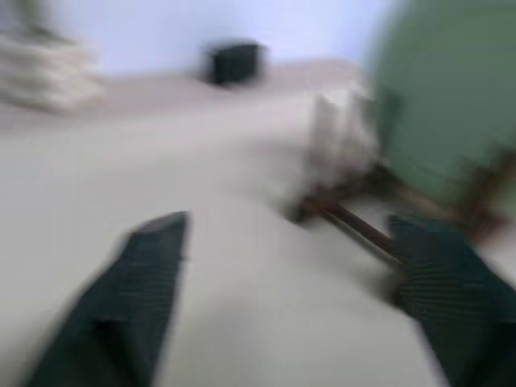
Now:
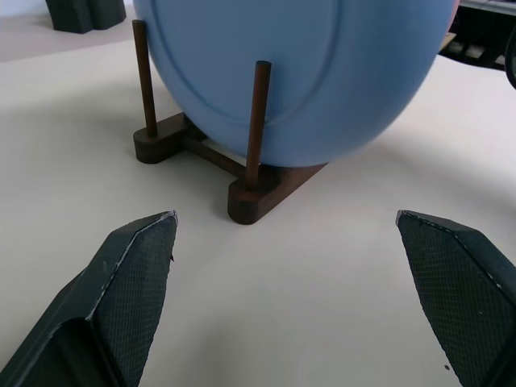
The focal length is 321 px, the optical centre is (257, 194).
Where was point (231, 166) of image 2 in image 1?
[377, 239]
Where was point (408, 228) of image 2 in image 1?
on the gripper
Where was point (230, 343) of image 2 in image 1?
out of view
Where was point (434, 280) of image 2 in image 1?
on the gripper
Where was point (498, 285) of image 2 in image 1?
on the gripper
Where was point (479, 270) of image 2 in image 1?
on the gripper
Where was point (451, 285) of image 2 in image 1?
on the gripper
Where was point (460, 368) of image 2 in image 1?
on the gripper
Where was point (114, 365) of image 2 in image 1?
on the gripper
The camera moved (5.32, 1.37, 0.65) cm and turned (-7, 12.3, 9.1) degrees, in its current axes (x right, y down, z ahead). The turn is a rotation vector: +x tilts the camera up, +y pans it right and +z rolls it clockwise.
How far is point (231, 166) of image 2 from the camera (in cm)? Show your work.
Same point in image 1: (377, 239)
Lens distortion: small
Without the rotation = (377, 239) rotated by (7, -12.3, -9.1) degrees = (305, 185)
Parallax in x = 305 - 231 = 74 px
Pixels from centre = 305 - 257 = 48 px
Depth = (focal length · move right - pixels from centre · move ahead) / parallax = (321 · 5.32 - 48 · 0.65) / 74 = (1707.72 - 31.2) / 74 = 1676.52 / 74 = 22.7 cm
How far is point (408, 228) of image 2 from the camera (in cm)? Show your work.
Same point in image 1: it moves with the camera, so can't triangulate
Depth ≈ 9.5 cm
